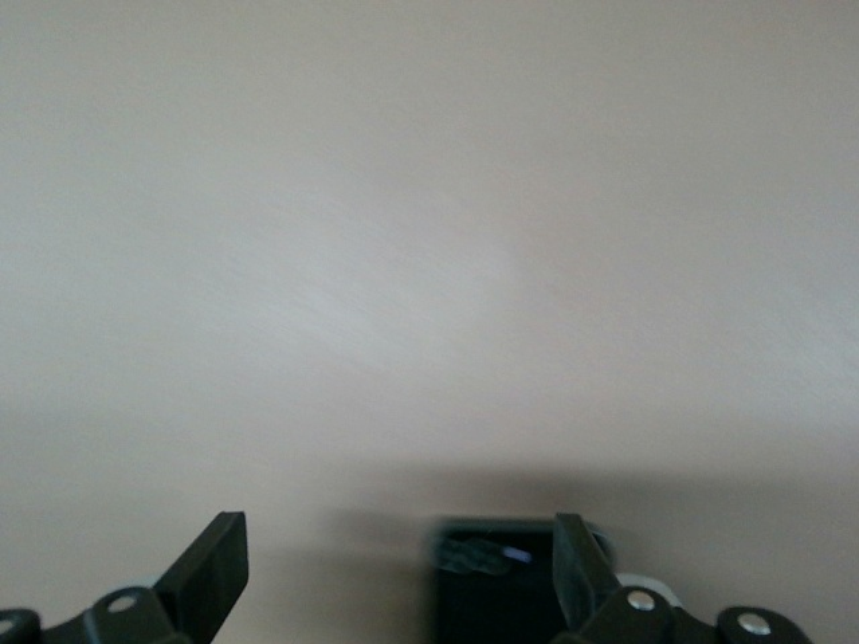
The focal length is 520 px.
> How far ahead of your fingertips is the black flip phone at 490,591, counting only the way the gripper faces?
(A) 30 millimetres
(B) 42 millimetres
(A)
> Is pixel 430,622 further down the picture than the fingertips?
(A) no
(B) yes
(B)
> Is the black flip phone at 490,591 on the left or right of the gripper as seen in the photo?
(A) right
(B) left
(A)
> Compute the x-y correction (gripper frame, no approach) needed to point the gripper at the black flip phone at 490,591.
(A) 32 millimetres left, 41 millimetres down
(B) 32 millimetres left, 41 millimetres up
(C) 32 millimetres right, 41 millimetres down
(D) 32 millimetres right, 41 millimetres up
(C)
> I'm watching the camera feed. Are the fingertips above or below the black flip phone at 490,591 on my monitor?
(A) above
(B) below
(A)
